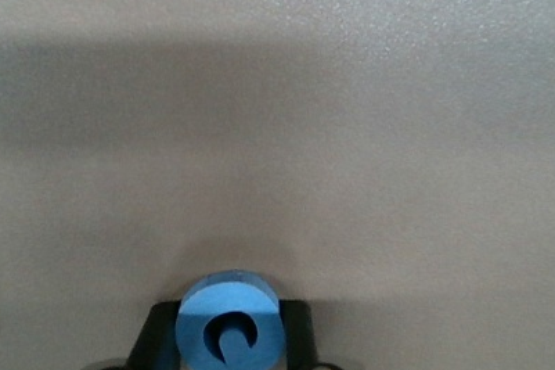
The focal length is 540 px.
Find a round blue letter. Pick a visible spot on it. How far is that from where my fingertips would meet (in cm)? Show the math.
Where the fingertips would meet: at (229, 333), depth ≈ 16.4 cm
Round blue letter: at (227, 333), depth ≈ 14.8 cm
Forward = object depth - fingertip depth = 14.8 - 16.4 = -1.6 cm
Right of the fingertips ≈ 0.0 cm
Down from the fingertips ≈ -0.6 cm
Total distance = √(forward² + right² + down²) = √((-1.6)² + 0.0² + (-0.6)²) = 1.7 cm
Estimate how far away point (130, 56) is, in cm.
14.2
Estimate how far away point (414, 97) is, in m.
0.144
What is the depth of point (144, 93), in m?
0.143
